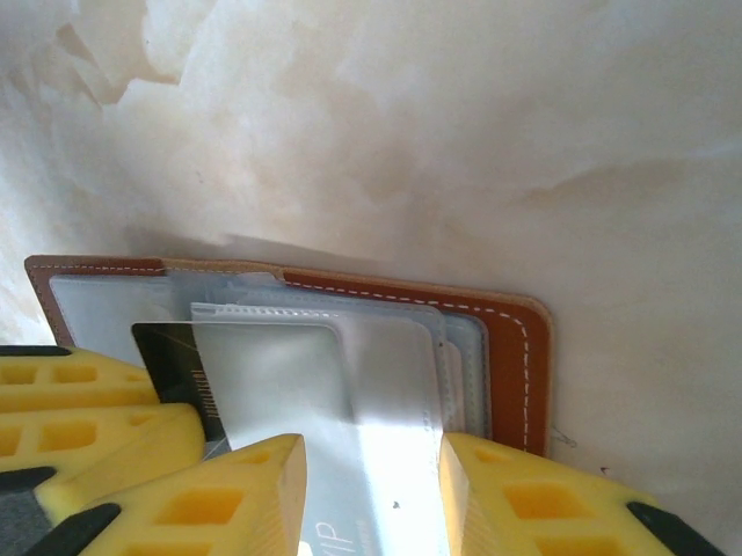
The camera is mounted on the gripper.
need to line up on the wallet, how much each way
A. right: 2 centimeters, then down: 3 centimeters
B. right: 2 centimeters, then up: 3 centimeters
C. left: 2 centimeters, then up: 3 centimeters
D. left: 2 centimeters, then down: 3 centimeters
B
